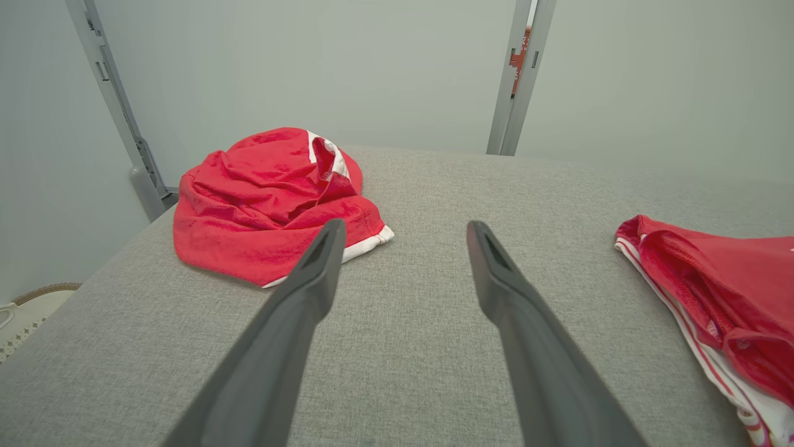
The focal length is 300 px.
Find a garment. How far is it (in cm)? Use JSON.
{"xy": [268, 188], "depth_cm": 31.5}
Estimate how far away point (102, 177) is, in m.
0.579
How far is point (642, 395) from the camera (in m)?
0.184
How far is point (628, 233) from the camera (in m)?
0.291
